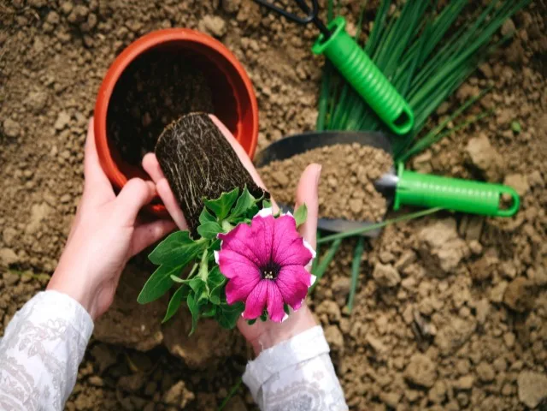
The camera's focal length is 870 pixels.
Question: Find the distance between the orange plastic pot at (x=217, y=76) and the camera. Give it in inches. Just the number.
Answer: 31.9

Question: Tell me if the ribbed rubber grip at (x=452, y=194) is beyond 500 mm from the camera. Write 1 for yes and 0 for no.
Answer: 1

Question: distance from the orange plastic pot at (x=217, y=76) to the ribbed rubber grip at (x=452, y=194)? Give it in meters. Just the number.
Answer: 0.246

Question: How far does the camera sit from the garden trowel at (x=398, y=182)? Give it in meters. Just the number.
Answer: 0.830

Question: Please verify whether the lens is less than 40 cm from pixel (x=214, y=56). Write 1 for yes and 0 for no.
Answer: 0

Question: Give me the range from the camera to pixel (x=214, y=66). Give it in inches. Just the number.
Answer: 31.6

